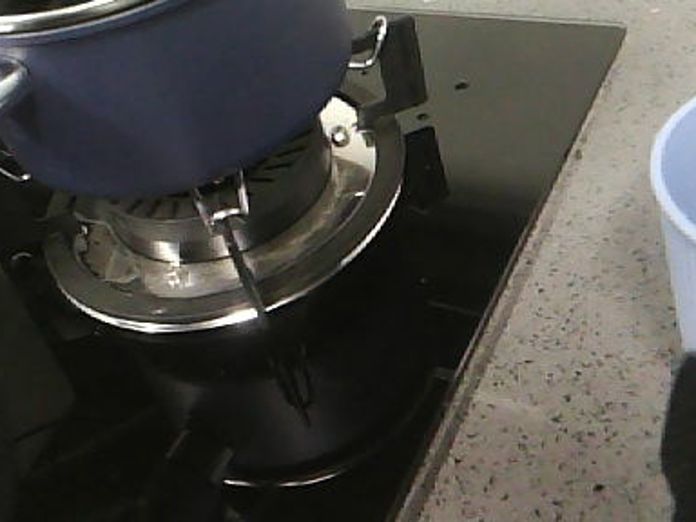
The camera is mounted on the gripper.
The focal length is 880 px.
measured depth of point [142, 240]: 391mm
point [51, 403] to point [205, 245] dist: 88mm
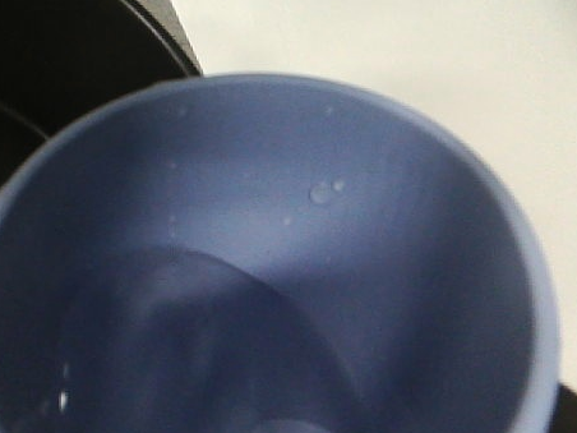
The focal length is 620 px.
measured depth of point [37, 349]: 97mm
point [476, 5] to point [328, 159] dist: 269mm
